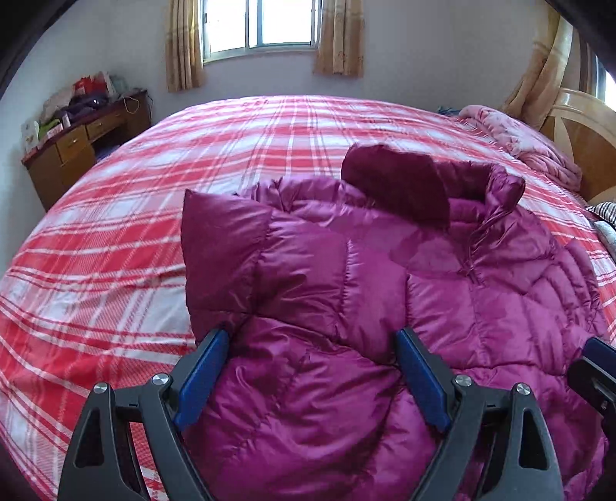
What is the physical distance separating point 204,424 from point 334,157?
35.0 cm

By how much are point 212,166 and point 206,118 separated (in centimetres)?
44.8

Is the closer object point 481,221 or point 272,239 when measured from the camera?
point 272,239

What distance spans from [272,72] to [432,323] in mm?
1984

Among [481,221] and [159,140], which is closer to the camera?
[481,221]

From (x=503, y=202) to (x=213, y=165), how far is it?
36.8 centimetres

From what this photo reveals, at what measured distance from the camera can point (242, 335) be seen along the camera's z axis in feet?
0.343

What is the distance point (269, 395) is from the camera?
0.087 meters

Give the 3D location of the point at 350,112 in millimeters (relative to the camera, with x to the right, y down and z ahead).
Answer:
(121, -469, 610)

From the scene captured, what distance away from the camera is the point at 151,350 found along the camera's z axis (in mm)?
127

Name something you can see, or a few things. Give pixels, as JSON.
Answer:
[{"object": "crumpled pink floral quilt", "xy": [528, 142]}, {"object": "window", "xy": [261, 27]}, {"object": "wooden headboard", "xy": [578, 130]}]

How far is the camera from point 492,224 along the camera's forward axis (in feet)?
0.607

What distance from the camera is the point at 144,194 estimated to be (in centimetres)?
26.7

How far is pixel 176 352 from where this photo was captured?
12.9 centimetres

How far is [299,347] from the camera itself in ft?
0.314

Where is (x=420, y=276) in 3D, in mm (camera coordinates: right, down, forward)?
(76, 7, 152)

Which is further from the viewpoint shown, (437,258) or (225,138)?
(225,138)

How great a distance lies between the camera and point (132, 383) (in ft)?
0.355
